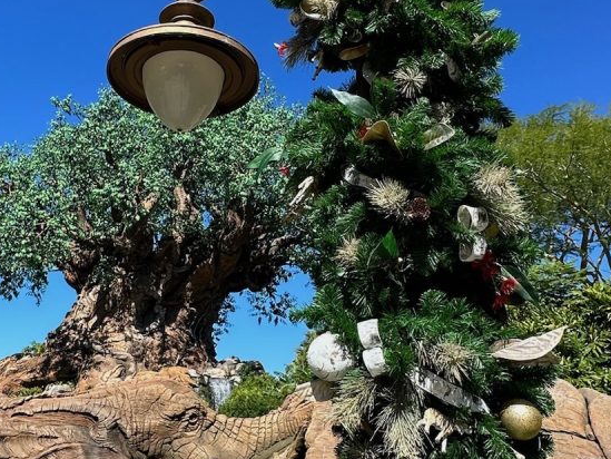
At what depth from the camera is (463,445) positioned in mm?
1593

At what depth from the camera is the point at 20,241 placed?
12830 millimetres

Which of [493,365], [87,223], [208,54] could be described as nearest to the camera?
[493,365]

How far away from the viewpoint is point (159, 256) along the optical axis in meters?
14.5

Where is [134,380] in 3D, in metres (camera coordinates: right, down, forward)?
(-1.62, 1.41, 5.49)

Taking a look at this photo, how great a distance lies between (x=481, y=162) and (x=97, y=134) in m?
13.1

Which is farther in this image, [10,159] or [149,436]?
[10,159]

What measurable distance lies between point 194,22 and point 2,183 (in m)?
13.6

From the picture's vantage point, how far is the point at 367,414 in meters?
1.66

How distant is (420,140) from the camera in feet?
5.78

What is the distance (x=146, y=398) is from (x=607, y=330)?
5.01 metres

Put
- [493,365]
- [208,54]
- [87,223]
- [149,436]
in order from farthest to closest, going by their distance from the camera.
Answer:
[87,223], [149,436], [208,54], [493,365]

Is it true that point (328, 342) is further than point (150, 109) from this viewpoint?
No

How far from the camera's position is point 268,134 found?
14027mm

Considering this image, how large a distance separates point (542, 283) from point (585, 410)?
8.37 feet

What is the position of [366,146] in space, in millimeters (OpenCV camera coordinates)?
(175, -248, 1787)

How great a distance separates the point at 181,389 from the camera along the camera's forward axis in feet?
17.6

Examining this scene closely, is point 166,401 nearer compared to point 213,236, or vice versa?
point 166,401

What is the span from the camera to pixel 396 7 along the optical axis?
193 cm

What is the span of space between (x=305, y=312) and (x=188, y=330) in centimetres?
1395

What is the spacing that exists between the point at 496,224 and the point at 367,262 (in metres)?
0.42

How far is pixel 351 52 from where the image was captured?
79.3 inches

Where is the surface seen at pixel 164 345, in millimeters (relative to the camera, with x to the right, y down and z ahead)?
(-3467, 2818, 14273)
